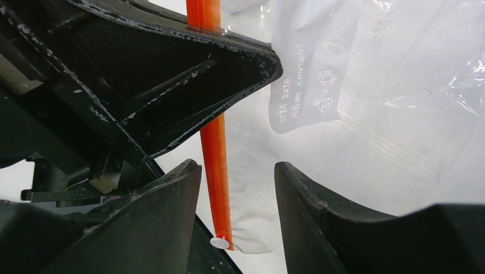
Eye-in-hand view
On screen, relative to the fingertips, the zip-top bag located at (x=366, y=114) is higher.
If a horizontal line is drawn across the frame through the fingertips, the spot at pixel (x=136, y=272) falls below it.
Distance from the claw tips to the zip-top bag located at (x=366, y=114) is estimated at 8.0 inches.
